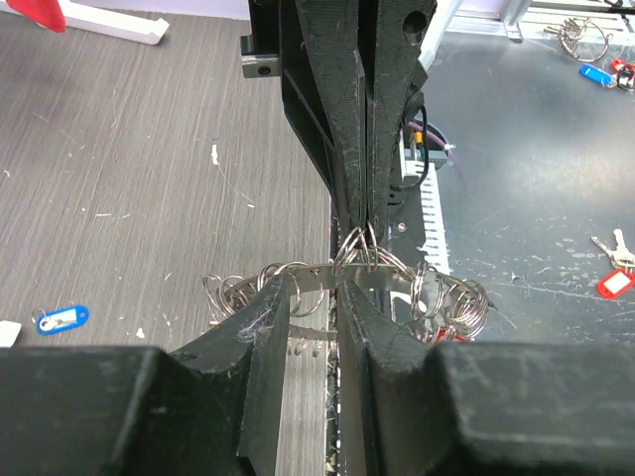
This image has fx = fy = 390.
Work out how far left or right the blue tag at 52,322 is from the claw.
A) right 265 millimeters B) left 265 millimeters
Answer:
B
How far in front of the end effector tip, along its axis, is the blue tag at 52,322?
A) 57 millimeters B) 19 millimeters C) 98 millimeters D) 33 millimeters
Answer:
C
